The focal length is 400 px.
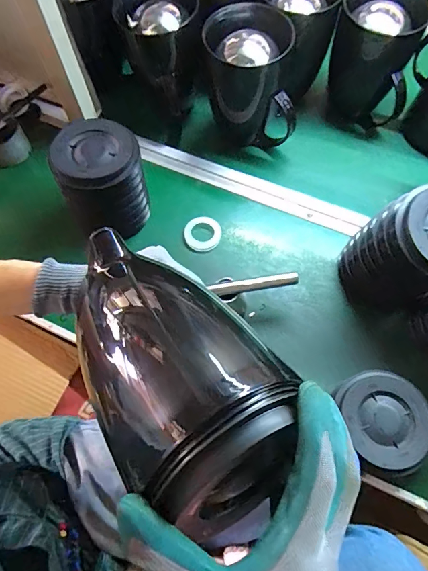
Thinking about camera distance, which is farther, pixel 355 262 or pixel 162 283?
pixel 355 262

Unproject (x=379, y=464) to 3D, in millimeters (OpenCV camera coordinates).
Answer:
(194, 210, 469)

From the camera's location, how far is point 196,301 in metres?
0.353

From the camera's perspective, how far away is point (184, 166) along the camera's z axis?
2.296 ft

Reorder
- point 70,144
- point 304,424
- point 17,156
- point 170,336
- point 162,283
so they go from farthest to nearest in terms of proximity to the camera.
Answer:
point 17,156, point 70,144, point 170,336, point 162,283, point 304,424

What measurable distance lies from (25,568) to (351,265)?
0.527 m

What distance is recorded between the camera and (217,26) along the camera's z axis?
590mm

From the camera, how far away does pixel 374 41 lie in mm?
624

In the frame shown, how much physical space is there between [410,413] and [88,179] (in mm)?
504

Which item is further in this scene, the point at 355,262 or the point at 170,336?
the point at 355,262

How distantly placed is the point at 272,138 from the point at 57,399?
22.32 inches

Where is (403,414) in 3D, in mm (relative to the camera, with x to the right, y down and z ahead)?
(235, 160, 497)

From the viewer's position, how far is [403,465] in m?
0.470

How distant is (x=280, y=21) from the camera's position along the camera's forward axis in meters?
0.599

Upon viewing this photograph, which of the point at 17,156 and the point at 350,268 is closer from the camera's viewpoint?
the point at 350,268

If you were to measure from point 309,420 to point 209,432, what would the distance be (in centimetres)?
5.5

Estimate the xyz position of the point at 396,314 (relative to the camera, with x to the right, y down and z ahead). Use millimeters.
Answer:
(266, 41, 581)

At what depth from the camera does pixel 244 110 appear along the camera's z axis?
67.3 centimetres

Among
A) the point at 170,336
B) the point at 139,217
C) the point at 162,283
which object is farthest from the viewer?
the point at 139,217

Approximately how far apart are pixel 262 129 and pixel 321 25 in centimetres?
17.4

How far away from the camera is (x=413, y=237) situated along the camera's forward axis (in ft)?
1.495

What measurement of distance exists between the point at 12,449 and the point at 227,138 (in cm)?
58.7

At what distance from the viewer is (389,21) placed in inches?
24.84
